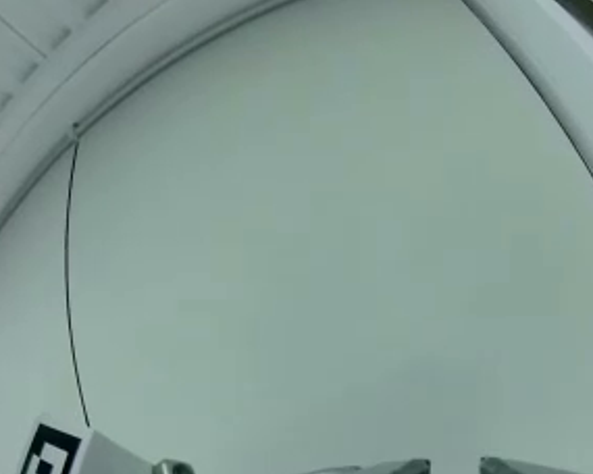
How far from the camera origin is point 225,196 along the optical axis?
37.58 inches

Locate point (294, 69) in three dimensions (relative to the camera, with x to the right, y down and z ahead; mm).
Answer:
(-38, -552, 1078)

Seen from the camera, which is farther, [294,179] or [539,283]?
[294,179]

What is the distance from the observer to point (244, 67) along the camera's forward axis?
118.0cm

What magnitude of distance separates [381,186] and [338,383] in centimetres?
48.2

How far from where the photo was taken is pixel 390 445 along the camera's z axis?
548 mm

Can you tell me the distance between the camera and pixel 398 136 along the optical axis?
0.82m

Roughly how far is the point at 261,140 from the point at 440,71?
1.847 ft

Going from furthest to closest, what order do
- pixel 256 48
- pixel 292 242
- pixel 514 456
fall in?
pixel 256 48
pixel 292 242
pixel 514 456

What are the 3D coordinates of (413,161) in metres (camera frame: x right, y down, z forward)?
(0.280, -0.203, 0.777)

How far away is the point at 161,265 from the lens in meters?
0.96

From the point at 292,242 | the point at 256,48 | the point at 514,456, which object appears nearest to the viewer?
the point at 514,456

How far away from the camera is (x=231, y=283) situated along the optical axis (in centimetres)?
83.8

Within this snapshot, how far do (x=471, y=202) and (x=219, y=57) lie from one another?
1.11 metres

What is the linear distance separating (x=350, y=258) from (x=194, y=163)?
0.62 metres

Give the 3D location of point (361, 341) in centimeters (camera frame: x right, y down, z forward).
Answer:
(12.8, 22.4, 65.3)

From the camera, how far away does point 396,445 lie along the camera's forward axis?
0.54m

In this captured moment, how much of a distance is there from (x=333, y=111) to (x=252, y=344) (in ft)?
2.19

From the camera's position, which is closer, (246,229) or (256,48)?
(246,229)

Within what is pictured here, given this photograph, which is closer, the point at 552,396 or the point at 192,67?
the point at 552,396

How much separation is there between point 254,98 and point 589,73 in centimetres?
97.1

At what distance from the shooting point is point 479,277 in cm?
60.1

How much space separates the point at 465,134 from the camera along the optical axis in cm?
75.6
